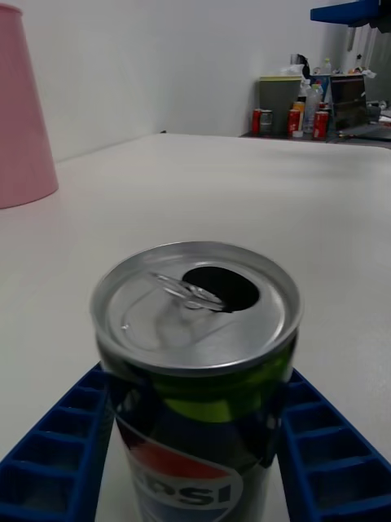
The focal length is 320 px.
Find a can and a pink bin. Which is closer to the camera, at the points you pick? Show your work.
Can: at (321, 118), depth ~ 139.7 cm
Pink bin: at (26, 161), depth ~ 43.1 cm
Comparison: 43.1 < 139.7
Closer: pink bin
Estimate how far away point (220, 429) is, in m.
0.07
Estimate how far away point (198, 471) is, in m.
0.08
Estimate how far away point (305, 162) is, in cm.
60.1
